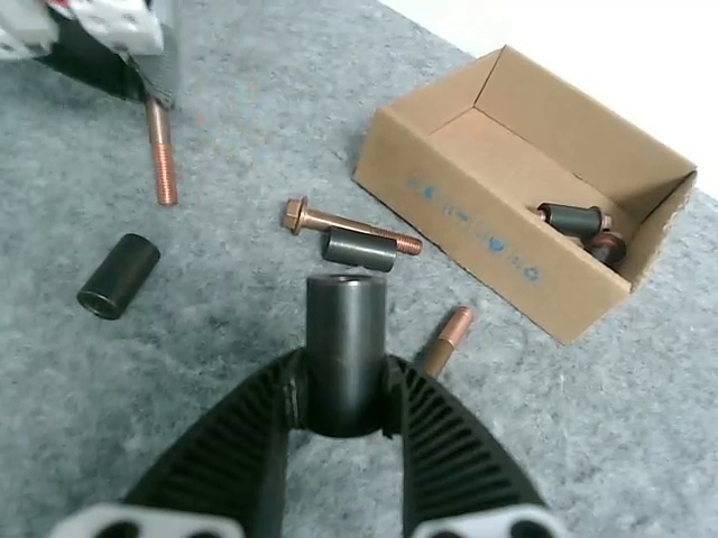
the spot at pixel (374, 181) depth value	11.2 in
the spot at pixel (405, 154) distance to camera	10.2 in
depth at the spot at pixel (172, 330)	8.2 in
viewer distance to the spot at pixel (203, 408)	7.6 in
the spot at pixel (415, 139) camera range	9.9 in
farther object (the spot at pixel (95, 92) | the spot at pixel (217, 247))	the spot at pixel (95, 92)
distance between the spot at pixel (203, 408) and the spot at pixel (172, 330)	1.5 in
